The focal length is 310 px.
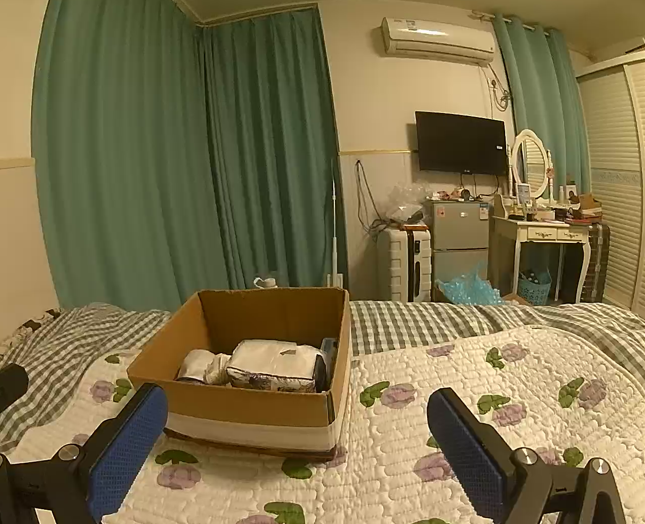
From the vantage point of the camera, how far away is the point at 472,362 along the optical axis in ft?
1.263

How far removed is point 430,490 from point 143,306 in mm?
1358

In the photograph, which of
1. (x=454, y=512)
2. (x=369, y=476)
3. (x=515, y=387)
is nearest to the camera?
(x=454, y=512)

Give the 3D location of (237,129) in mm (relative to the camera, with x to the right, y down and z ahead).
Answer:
(-609, -995, 2116)

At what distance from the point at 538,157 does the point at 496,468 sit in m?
2.643

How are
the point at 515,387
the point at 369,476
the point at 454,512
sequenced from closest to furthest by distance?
the point at 454,512, the point at 369,476, the point at 515,387

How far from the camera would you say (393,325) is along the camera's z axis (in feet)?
1.665

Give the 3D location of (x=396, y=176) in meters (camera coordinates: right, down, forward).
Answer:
(0.523, -0.607, 2.109)

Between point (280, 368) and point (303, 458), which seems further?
point (303, 458)

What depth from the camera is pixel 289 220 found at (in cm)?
225.4

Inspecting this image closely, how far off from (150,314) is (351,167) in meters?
1.788

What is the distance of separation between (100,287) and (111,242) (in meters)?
0.193

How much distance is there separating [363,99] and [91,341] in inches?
85.35

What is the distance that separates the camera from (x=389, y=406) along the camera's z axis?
33.7cm

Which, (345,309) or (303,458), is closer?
(303,458)

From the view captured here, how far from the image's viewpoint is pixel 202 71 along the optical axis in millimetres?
1909

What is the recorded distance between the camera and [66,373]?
34.7 cm

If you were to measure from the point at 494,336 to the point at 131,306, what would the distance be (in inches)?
51.00

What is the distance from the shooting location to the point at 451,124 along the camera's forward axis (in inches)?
76.30

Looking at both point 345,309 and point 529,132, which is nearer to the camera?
point 345,309

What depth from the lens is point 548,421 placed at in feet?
0.817

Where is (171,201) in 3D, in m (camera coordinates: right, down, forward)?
(-0.809, -0.347, 1.536)

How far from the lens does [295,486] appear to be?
0.249 meters
